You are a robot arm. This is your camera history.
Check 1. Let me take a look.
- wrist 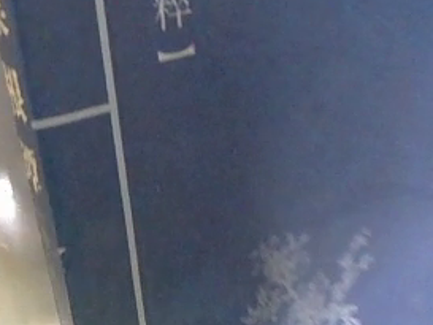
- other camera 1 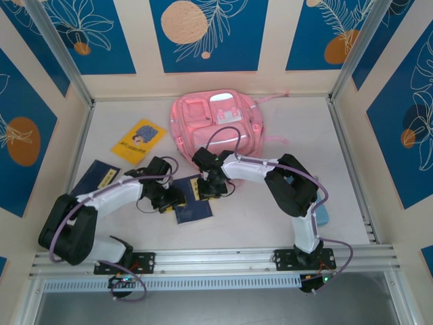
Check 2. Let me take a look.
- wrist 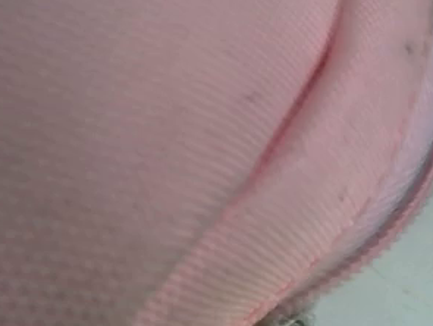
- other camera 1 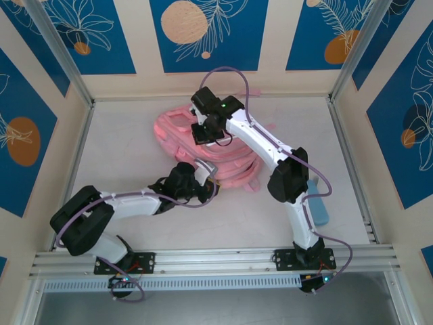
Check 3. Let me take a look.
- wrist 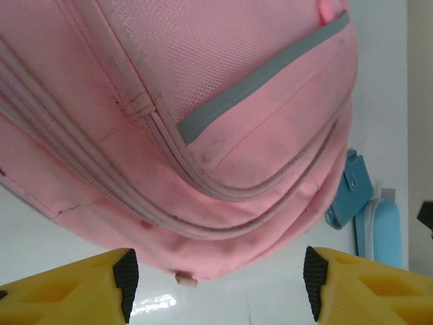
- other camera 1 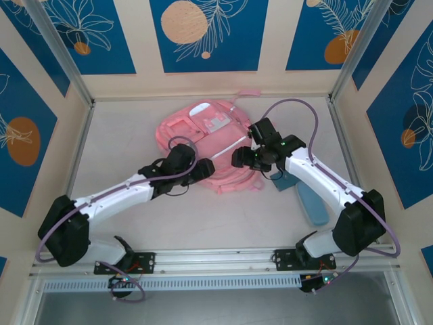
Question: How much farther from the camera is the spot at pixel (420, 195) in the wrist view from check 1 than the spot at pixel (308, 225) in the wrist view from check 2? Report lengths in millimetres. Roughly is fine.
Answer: 32 millimetres

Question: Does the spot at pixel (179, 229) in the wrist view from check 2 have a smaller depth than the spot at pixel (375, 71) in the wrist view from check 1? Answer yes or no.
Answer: yes

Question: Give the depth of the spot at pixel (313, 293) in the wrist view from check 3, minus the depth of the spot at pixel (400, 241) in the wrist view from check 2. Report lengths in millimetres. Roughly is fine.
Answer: -121 millimetres

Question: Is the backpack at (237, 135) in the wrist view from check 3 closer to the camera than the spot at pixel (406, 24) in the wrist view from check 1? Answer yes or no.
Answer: no

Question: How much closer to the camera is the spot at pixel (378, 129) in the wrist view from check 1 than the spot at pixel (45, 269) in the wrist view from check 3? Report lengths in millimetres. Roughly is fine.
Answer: 74 millimetres

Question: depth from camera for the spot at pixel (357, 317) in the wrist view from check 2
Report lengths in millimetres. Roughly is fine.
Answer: 190 millimetres

